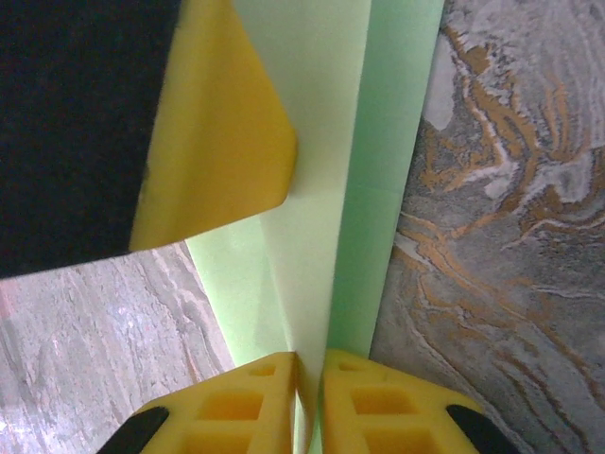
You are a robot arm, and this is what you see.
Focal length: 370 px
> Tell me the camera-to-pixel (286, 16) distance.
~0.096 metres
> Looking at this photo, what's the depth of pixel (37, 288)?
~0.194 metres
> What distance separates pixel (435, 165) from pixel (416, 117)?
~0.011 metres
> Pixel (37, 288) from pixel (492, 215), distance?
~0.218 metres
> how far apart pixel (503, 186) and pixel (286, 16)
~0.069 metres
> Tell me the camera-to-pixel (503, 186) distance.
~0.072 metres
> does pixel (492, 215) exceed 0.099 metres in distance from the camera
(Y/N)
N
